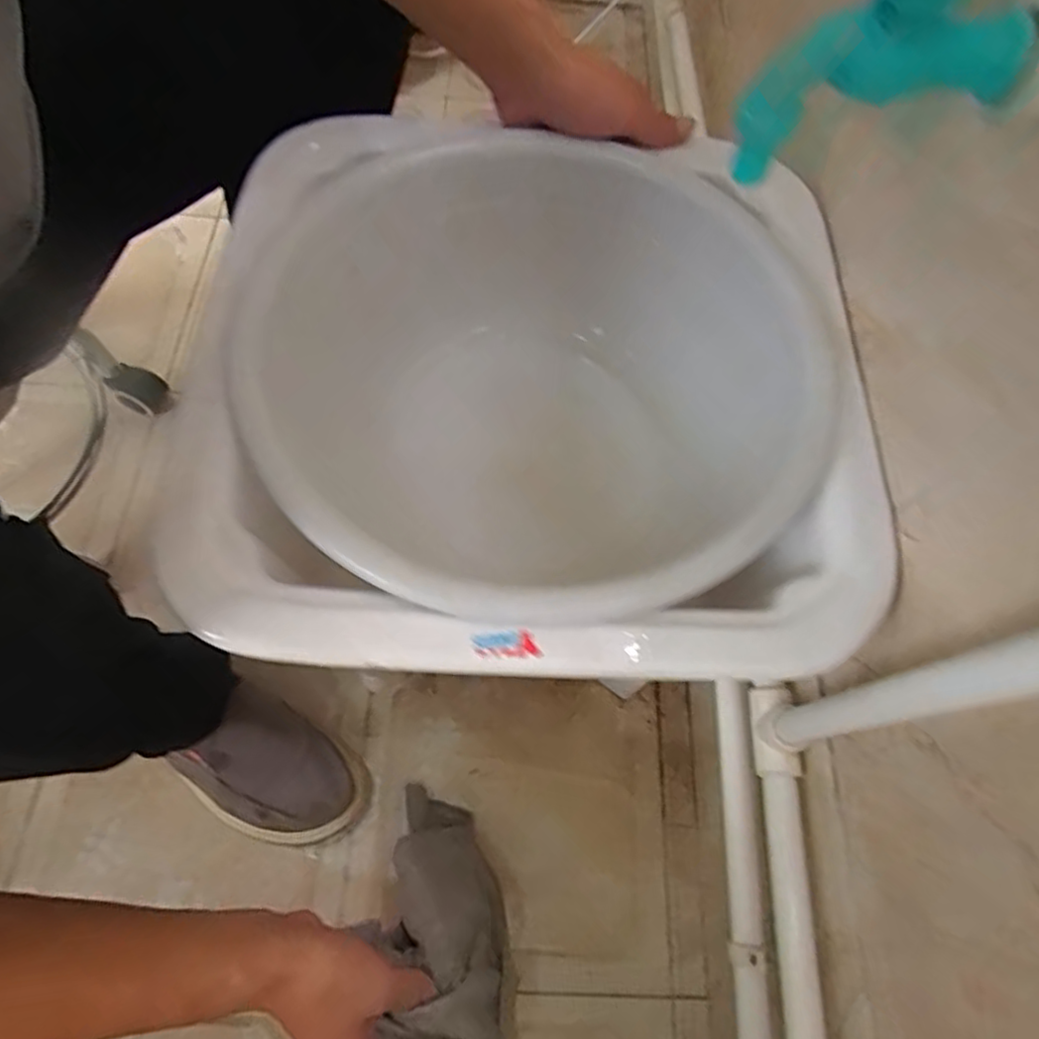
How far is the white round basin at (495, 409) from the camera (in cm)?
43.8
